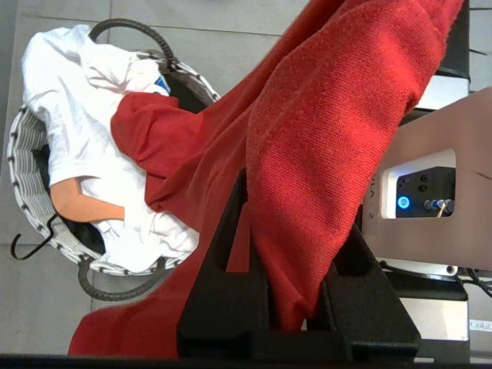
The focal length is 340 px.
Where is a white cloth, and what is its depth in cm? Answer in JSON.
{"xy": [80, 73], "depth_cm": 53.5}
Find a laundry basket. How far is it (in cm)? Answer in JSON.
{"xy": [189, 86], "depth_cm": 58.4}
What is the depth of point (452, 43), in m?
0.500
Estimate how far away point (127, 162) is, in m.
0.567
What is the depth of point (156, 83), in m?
0.557
